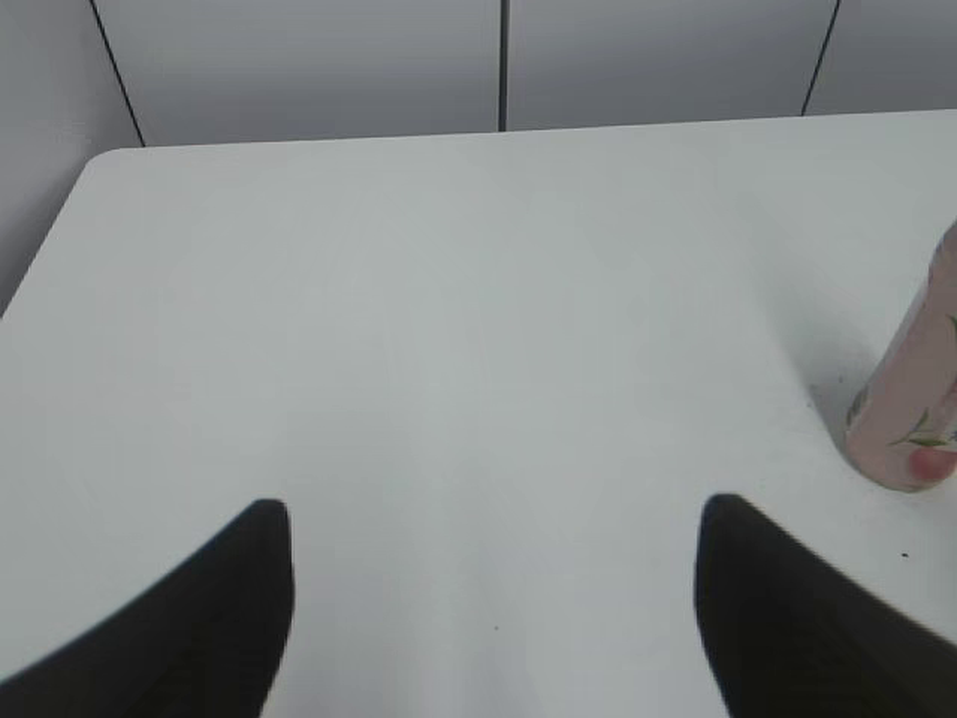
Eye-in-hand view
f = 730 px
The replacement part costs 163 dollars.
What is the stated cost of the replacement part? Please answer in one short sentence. The replacement part costs 163 dollars.
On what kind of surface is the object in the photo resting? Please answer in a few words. A smooth, plain white surface
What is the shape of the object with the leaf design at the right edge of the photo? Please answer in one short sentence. The object is cylindrical.
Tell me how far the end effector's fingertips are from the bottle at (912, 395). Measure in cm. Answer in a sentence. The distance from the fingertips to the bottle at (912, 395) is 32.7 cm.
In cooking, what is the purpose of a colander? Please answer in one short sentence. A colander is used to drain liquid from food.
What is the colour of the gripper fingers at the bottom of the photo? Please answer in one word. Black
